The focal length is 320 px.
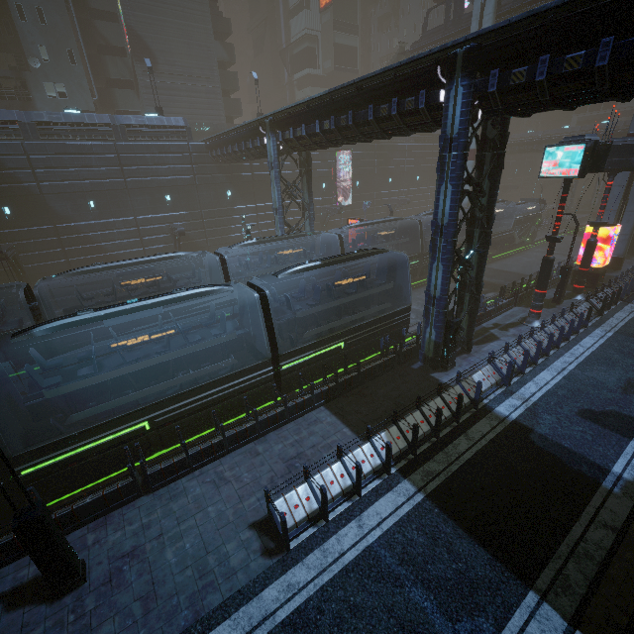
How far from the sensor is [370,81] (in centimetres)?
1358

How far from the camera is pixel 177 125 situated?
29031 mm

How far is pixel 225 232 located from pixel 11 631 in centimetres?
3160

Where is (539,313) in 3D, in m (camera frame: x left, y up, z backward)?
(-12.78, 0.20, -18.22)

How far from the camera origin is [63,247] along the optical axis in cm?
2681

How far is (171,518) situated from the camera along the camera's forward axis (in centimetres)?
892

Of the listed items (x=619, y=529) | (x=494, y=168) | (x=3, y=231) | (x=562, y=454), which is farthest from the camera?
(x=3, y=231)

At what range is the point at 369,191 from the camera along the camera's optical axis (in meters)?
43.7

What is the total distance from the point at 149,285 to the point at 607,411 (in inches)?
832

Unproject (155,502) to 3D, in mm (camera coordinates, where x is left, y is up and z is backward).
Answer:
(4798, -5502, -9391)

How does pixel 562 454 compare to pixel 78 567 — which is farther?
pixel 562 454

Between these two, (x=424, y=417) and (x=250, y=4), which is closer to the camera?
(x=424, y=417)

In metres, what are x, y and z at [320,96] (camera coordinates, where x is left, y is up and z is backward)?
(-0.17, 10.82, -15.55)

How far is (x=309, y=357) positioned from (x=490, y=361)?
308 inches

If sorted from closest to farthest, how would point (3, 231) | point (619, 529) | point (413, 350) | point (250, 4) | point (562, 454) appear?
point (619, 529)
point (562, 454)
point (413, 350)
point (3, 231)
point (250, 4)

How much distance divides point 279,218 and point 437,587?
826 inches

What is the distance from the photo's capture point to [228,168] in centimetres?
3216

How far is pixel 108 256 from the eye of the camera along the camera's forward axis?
28641mm

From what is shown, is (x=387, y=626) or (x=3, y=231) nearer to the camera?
(x=387, y=626)

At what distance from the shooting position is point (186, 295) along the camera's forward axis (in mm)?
10977

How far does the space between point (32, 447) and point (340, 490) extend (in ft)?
28.5

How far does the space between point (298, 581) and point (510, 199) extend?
7728 centimetres

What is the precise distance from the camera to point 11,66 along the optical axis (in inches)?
1304
